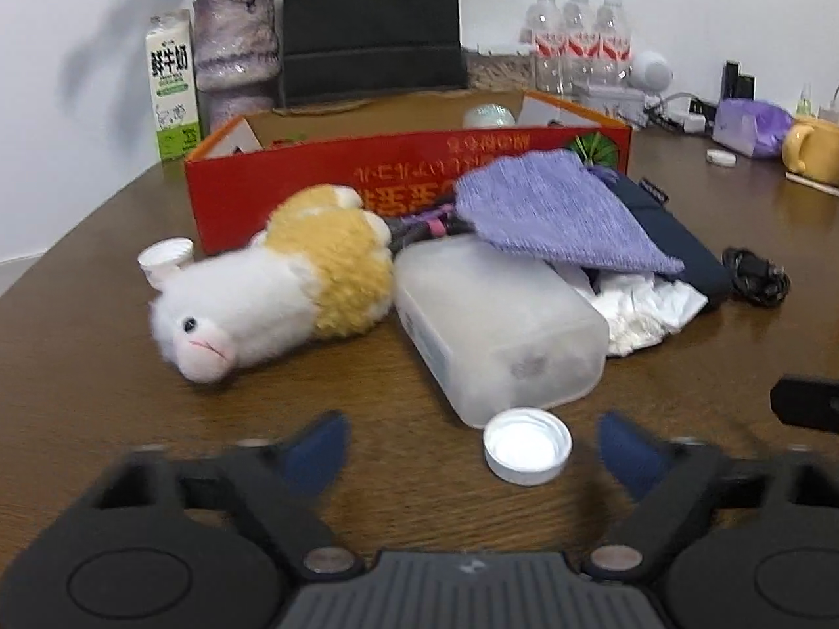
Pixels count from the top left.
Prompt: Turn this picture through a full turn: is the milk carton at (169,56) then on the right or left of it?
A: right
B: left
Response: B

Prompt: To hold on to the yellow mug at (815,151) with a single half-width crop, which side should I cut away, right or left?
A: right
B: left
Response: B

